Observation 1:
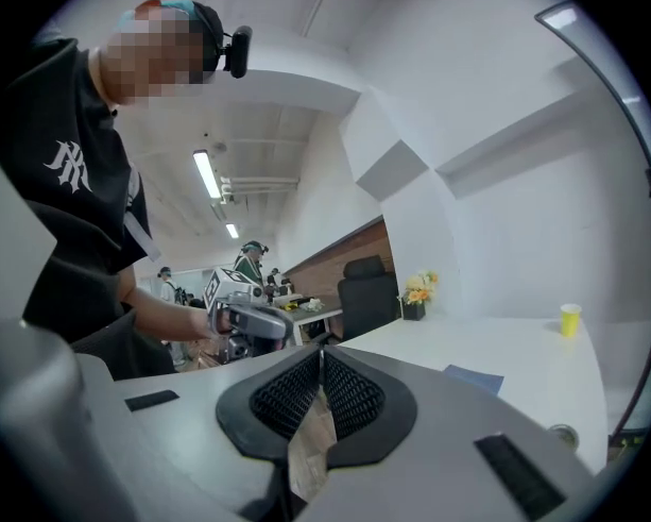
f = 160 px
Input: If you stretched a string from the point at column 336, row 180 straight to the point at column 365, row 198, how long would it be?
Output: Roughly 0.53 metres.
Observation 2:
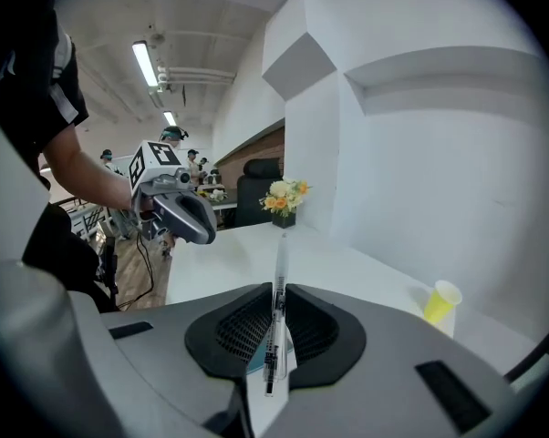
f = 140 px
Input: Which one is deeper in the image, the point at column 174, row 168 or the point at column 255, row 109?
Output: The point at column 255, row 109.
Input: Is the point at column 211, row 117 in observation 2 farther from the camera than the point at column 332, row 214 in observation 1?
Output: Yes.
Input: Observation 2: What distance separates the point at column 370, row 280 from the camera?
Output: Roughly 0.31 metres.
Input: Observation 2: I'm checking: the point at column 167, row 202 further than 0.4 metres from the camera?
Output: No.
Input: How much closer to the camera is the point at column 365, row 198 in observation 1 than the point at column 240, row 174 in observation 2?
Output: 1.08 metres.
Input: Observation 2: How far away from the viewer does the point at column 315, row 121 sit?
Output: Roughly 0.53 metres.
